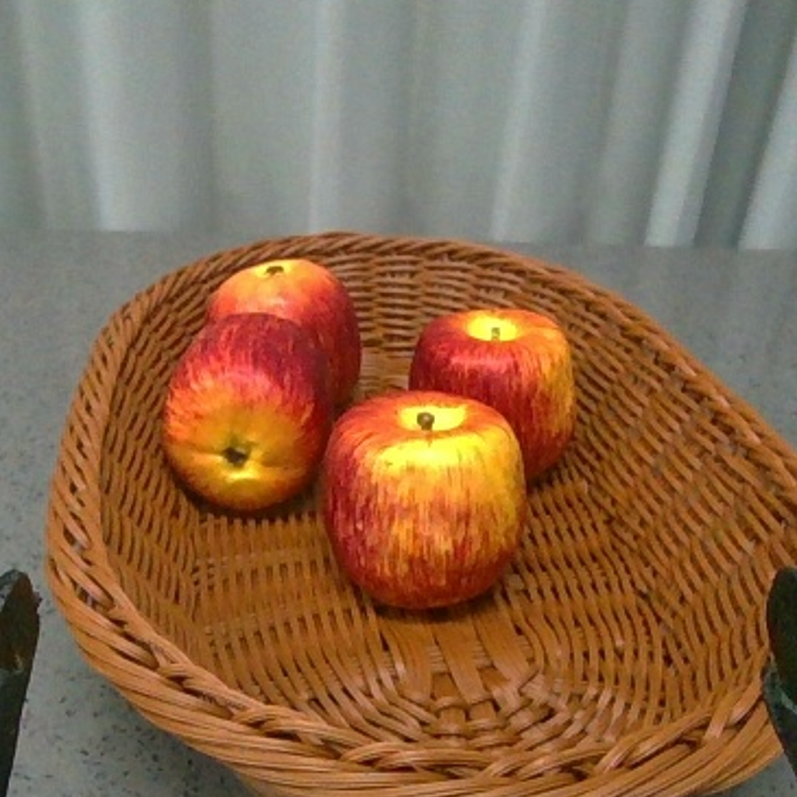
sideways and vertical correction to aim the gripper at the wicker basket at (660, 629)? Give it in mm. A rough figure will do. Right by 107 millimeters, down by 139 millimeters
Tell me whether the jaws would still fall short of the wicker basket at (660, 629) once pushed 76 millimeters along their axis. Yes
